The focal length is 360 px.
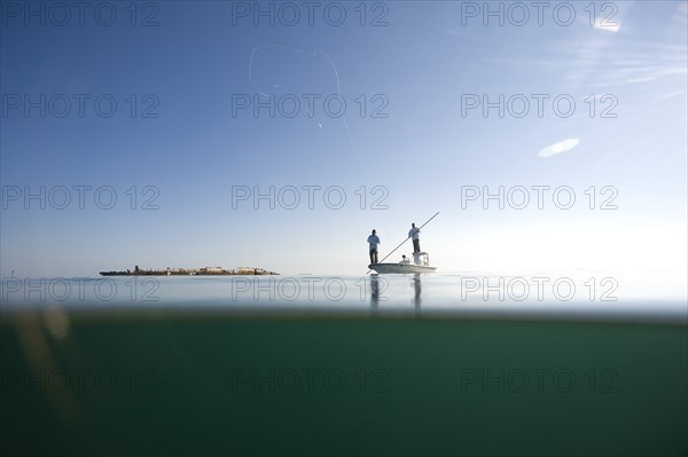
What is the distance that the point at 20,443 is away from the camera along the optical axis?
4.25 m

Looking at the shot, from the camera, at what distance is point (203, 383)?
6.68 meters

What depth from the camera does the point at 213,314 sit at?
1512cm

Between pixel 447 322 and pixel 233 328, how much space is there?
919 centimetres

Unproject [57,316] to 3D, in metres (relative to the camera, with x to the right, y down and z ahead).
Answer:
(-11.90, 3.67, 15.05)

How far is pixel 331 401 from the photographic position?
599cm

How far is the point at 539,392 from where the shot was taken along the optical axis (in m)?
6.43

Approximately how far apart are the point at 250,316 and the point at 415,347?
7.71m

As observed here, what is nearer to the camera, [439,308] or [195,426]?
[195,426]

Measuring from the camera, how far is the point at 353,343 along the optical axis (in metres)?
13.4

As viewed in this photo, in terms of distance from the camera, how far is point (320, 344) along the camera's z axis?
1241 centimetres

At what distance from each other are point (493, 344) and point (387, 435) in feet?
32.4

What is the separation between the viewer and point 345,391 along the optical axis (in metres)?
6.51

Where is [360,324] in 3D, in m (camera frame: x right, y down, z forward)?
(0.71, 4.08, 15.35)

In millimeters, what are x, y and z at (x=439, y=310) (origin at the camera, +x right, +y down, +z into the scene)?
(3724, 3211, 14078)

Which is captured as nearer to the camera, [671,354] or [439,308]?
[671,354]

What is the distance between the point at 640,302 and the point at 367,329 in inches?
429

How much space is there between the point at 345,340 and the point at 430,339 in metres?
3.21

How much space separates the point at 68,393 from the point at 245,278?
48.8ft

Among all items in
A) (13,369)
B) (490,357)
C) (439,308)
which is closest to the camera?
(13,369)

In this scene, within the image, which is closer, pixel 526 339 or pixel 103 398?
pixel 103 398

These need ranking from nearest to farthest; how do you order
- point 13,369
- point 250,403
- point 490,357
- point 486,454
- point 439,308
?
point 486,454
point 250,403
point 13,369
point 490,357
point 439,308

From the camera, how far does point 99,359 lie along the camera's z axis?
349 inches
